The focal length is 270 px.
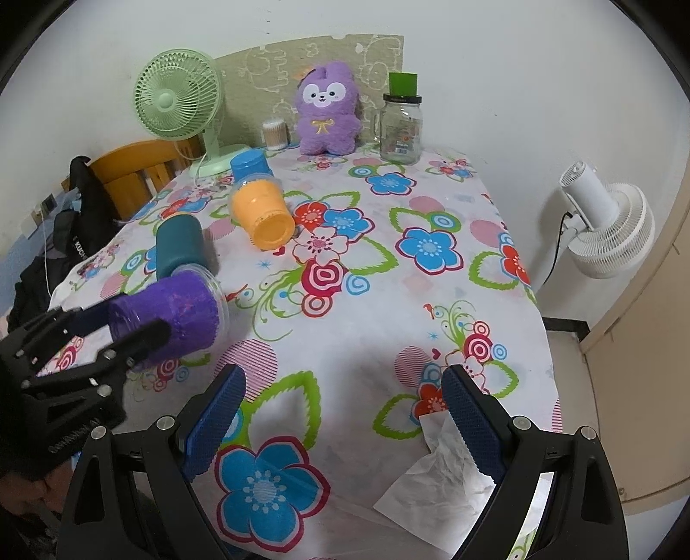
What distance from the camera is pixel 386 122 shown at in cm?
41.5

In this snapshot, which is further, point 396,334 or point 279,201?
point 279,201

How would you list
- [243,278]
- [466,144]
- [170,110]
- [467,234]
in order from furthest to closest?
[466,144] > [170,110] > [467,234] > [243,278]

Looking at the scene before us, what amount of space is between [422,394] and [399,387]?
19 millimetres

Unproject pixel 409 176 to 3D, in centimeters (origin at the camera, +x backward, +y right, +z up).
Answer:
(-42.7, 11.7, 20.9)

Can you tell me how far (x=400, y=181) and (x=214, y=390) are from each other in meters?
0.42

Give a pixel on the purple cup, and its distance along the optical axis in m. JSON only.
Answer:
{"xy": [173, 315], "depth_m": 0.156}

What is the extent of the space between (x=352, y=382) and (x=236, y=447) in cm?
10.5

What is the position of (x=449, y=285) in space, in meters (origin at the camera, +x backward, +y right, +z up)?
(-0.259, 0.110, 0.010)

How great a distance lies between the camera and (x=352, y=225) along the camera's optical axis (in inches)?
13.05

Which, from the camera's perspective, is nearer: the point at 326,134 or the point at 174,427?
the point at 174,427

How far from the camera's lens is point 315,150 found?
1.664 feet

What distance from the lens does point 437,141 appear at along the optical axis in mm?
534

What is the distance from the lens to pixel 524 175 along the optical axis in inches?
21.00

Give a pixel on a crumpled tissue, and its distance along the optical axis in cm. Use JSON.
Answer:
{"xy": [440, 478], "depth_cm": 14.1}

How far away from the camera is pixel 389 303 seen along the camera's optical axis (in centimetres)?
24.8

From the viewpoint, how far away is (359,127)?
0.48 m

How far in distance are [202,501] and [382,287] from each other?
0.25 meters

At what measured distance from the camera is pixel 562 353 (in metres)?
0.92
